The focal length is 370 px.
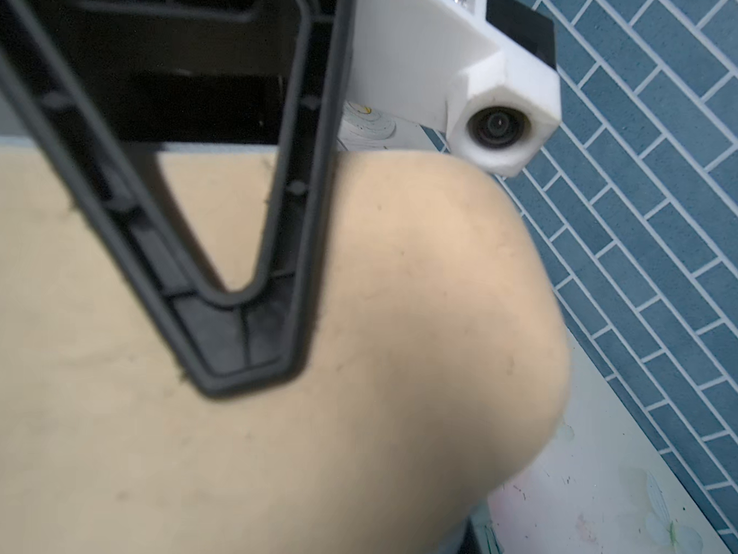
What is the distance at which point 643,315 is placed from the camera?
1.551ft

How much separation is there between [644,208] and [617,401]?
27.5 centimetres

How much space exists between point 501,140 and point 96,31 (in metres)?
0.104

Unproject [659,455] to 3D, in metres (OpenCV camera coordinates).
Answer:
(0.434, 0.249, 0.481)

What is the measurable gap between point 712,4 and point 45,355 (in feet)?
1.997

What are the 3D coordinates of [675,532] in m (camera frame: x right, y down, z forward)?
(0.401, 0.312, 0.414)

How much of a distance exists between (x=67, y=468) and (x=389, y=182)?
65mm

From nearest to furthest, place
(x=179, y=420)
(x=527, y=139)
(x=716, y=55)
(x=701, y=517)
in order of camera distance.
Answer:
(x=179, y=420)
(x=527, y=139)
(x=716, y=55)
(x=701, y=517)

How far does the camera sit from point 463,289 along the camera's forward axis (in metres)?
0.068

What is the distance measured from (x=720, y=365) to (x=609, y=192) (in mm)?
258

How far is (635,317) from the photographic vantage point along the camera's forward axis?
48.1 cm

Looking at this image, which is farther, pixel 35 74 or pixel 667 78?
pixel 667 78

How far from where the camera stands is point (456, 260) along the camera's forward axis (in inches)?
2.84

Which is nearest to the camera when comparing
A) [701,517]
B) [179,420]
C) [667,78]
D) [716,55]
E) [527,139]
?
[179,420]

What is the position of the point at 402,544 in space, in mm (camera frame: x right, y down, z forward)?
(5, 38, 55)

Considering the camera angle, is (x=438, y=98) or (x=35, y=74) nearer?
(x=35, y=74)

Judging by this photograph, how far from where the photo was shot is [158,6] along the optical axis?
75 millimetres

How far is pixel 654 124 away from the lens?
0.427m

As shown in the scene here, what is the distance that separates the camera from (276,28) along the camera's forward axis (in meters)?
0.079

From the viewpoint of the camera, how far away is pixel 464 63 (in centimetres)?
11.6

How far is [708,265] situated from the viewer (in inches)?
15.90

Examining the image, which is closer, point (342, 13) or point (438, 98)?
point (342, 13)

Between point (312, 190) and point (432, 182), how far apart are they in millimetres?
27
